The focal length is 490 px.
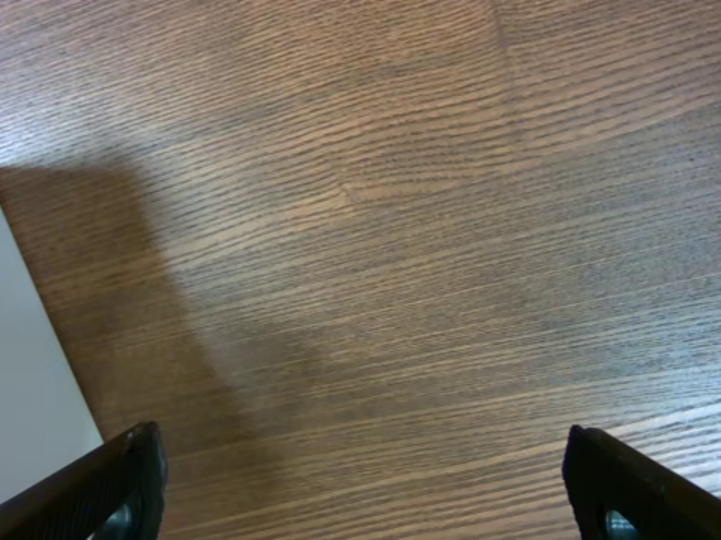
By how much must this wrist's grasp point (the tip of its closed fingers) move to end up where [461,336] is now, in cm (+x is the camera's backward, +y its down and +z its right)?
(-11.4, -0.6, 4.1)

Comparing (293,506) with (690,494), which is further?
(293,506)

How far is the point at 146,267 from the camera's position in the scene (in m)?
0.219

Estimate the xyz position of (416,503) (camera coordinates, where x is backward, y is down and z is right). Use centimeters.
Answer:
(-22.2, 10.7, 2.6)

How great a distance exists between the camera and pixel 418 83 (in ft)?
0.643

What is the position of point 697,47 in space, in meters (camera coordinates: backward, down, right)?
(-0.183, -0.087, 0.131)

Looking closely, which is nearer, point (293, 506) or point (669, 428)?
point (669, 428)

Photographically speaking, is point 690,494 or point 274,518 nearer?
point 690,494

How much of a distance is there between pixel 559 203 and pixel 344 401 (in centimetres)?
12.5

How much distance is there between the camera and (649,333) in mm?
200

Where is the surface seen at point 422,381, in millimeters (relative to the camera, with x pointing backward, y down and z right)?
(-213, 49, 28)

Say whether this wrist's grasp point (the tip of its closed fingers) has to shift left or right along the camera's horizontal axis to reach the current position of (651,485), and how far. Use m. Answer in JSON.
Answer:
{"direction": "right", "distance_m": 0.038}

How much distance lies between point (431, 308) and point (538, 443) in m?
0.077

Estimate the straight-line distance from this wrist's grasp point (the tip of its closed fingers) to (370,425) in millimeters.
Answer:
129

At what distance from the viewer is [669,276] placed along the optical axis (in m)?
0.196

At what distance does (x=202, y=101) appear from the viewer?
20.6 centimetres

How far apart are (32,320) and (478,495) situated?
0.699ft

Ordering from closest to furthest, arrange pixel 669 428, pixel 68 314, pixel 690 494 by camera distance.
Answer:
1. pixel 690 494
2. pixel 669 428
3. pixel 68 314

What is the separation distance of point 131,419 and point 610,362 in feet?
0.713

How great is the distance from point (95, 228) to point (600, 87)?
22.1 centimetres

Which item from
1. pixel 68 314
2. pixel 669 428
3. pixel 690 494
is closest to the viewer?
pixel 690 494

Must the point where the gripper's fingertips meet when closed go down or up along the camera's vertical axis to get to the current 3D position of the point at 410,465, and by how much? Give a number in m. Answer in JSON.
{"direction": "down", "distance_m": 0.054}

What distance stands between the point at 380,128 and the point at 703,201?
0.439 feet

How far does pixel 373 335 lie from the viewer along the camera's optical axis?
0.213 m

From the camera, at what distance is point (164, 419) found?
9.00 inches

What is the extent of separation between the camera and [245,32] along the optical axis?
20.0 centimetres

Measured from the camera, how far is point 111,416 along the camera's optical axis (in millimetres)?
231
